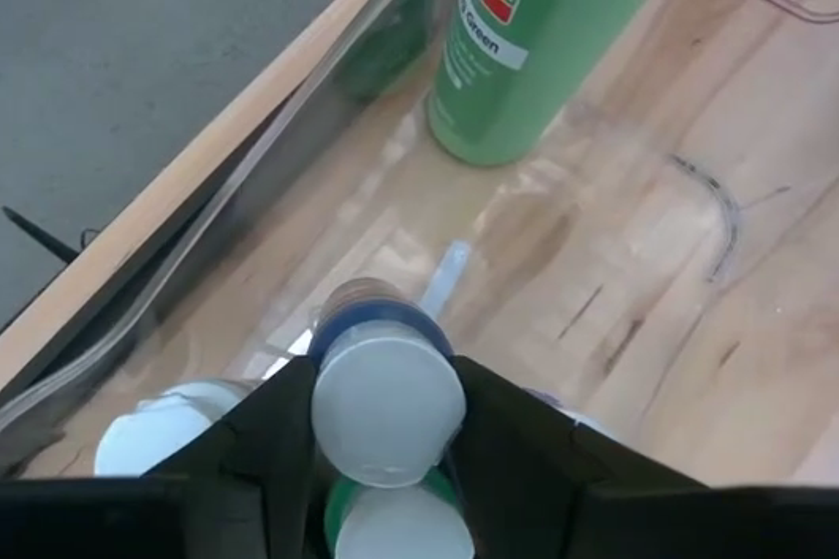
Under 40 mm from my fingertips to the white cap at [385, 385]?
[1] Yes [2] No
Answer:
1
